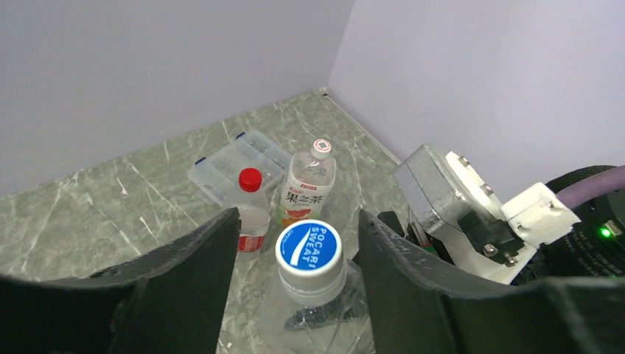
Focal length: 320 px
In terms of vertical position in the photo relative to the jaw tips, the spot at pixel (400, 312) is further down.
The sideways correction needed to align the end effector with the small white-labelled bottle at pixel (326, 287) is 1.3 cm to the right.
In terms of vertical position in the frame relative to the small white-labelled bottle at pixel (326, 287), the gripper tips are further up.
